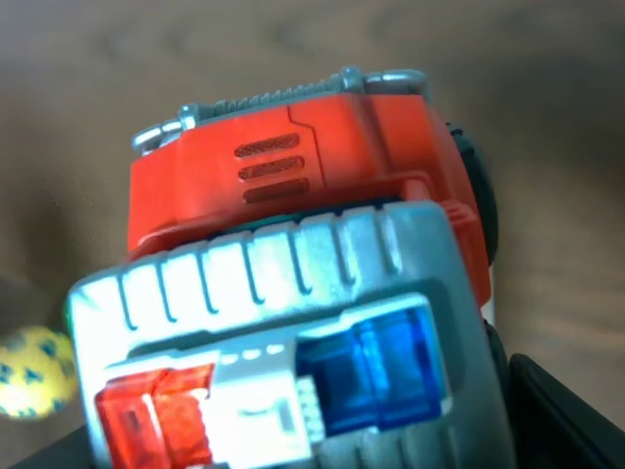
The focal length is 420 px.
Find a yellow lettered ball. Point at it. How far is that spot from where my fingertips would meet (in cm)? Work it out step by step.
Where the fingertips would meet: at (354, 388), depth: about 9.5 cm
Yellow lettered ball: at (27, 370), depth: about 30.6 cm
Forward = object depth - fingertip depth = 30.6 - 9.5 = 21.1 cm
Right of the fingertips: about -24.0 cm
Down from the fingertips: about 6.6 cm
Straight-line distance = sqrt(forward^2 + right^2 + down^2) = sqrt(21.1^2 + (-24.0)^2 + 6.6^2) = 32.6 cm
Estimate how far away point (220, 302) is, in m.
0.065
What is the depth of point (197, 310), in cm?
6.5
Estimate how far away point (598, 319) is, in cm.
27.2
